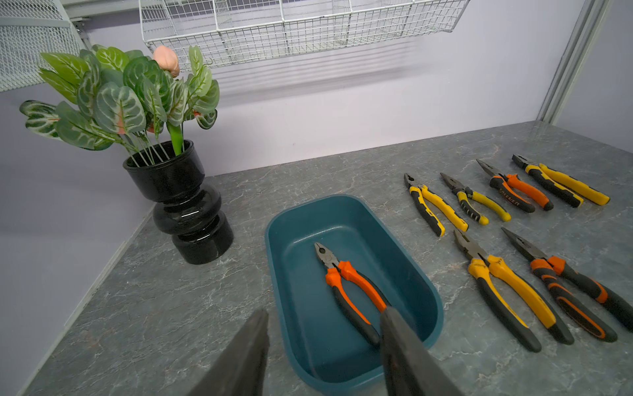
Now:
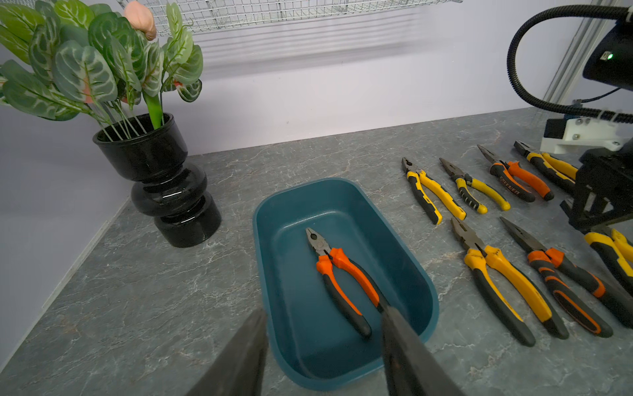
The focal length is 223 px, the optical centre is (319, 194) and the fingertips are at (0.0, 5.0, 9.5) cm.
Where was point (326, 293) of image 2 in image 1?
[335, 304]
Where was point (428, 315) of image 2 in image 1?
[433, 322]
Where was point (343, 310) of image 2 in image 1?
[352, 320]
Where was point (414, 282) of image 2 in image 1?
[419, 292]
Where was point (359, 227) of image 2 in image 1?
[365, 241]
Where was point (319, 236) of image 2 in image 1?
[327, 250]
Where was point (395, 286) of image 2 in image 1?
[402, 296]
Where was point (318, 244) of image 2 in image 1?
[326, 258]
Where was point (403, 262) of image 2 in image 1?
[408, 272]
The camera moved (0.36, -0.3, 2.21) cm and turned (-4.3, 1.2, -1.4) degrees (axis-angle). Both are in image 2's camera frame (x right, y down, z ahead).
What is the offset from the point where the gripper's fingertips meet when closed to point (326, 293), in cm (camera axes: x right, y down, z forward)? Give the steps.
In image 1: (335, 304)
Lens distortion: small
Without the rotation = (335, 304) rotated by (4.3, -1.2, 1.4) degrees = (327, 284)
Shift in y = 284 - 293 = -9 px, too small to triangulate
Estimated depth ≈ 29.1 cm
Right of the camera ≈ 0.9 cm
Down from the camera ≈ 12.0 cm
Offset = (right, down, depth) - fingertips = (0.9, 12.0, 29.1) - (0.0, 5.0, 9.5) = (0.9, 7.0, 19.6) cm
Would closing now pinch that exact spot? no
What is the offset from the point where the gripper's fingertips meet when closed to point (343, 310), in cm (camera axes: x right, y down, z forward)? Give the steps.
In image 1: (352, 320)
Lens distortion: small
Without the rotation = (352, 320) rotated by (4.3, -1.2, 1.4) degrees = (343, 299)
Shift in y = 299 - 310 = -11 px
Pixels from centre = 299 - 194 = 105 px
Depth = (focal length · move down - pixels from centre · move ahead) / shift = (223 · (-0.3) - 105 · 2.21) / (-11) = (-66.9 - 232.05) / (-11) = -298.95 / (-11) = 27.2 cm
Right of the camera ≈ 2.9 cm
Down from the camera ≈ 13.2 cm
Offset = (right, down, depth) - fingertips = (2.9, 13.2, 27.2) - (0.0, 5.0, 9.5) = (2.9, 8.2, 17.7) cm
Would closing now pinch that exact spot? no
